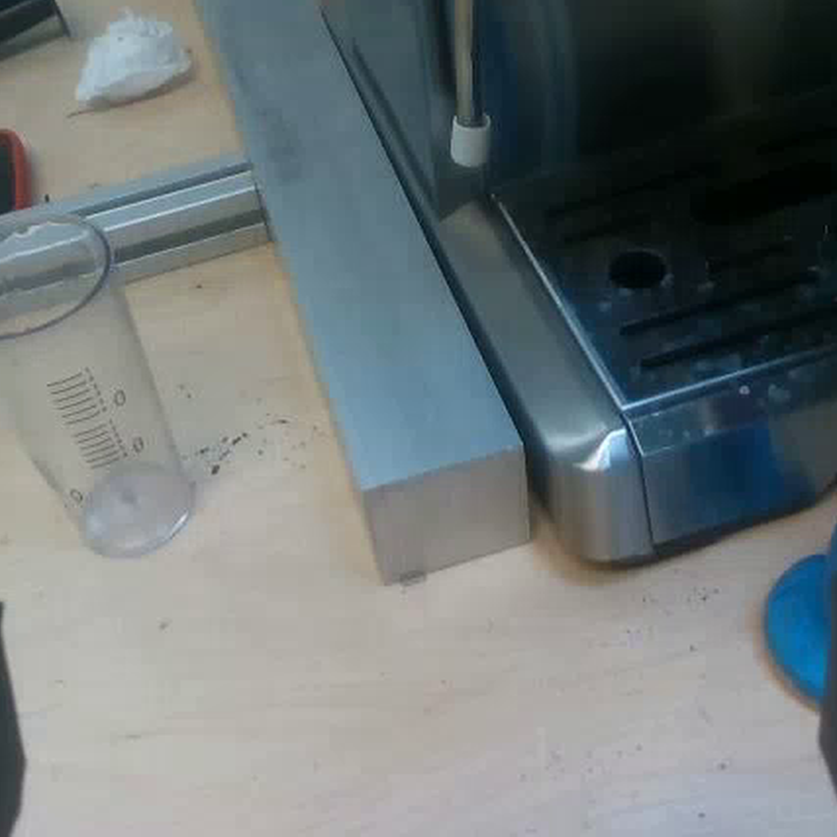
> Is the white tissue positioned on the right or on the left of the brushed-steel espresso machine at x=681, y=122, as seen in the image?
Left
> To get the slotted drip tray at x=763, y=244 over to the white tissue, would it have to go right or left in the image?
Left
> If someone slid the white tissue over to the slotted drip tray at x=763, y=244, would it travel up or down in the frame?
Down
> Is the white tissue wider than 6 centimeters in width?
No
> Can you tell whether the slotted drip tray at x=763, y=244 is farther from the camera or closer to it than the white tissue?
Closer
